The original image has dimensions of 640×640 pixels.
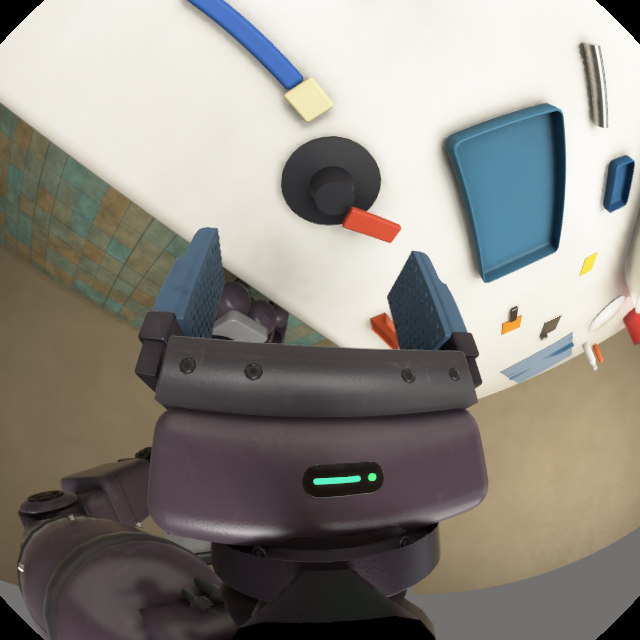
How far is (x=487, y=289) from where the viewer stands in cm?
35.0

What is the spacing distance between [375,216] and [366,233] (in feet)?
0.058

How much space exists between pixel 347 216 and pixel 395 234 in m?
0.047

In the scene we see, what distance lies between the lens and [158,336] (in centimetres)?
6.7

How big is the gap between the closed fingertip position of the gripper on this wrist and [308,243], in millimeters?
151

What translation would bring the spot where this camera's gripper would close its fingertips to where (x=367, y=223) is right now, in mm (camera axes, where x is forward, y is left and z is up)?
(70, -43, 52)

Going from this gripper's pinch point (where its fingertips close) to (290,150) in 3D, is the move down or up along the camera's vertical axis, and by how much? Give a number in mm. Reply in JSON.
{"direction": "up", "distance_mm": 114}

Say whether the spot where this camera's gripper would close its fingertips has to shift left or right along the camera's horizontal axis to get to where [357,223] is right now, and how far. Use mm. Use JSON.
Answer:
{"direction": "right", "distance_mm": 34}

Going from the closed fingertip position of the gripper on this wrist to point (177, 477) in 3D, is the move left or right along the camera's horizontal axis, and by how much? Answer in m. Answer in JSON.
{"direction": "left", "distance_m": 0.028}

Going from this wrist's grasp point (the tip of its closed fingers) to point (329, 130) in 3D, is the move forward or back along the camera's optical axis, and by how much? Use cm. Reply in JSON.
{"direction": "forward", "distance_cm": 3.9}

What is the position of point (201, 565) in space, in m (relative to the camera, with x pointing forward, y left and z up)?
(0.078, 0.062, -0.129)

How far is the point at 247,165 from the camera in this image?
187mm

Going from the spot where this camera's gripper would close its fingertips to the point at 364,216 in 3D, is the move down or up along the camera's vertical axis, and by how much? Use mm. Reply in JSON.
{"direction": "up", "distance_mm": 55}

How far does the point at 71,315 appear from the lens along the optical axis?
130.5 centimetres

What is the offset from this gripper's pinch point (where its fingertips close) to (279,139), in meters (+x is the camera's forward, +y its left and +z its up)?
(0.042, 0.030, 0.120)

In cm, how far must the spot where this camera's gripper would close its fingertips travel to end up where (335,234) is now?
14.8

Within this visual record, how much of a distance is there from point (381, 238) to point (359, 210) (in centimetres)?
3.5

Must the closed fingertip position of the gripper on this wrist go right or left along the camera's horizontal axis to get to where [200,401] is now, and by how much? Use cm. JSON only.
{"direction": "left", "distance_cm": 2.6}

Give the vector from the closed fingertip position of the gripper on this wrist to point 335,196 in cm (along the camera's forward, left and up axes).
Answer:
(5.9, -1.6, 7.0)

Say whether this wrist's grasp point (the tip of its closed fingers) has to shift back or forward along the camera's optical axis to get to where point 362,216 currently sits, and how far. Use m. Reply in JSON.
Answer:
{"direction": "forward", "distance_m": 0.064}
